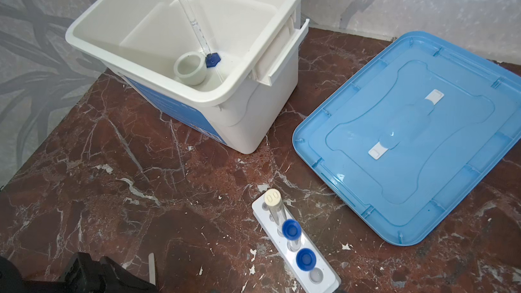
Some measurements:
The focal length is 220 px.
how far apart the small white cup near (x=189, y=66) and the blue lid near (x=412, y=131)
Give it in centimetres. 45.9 cm
check: width of the blue lid near (x=412, y=131) < 60 cm? Yes
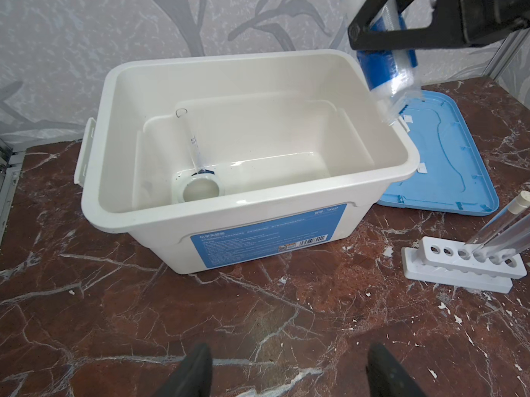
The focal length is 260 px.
how far apart the white rack near (x=435, y=263) and the blue lid near (x=450, y=185)
Give it in centimetres. 20.5 cm
check: width of the white bin near (x=303, y=153) < 20 cm? No
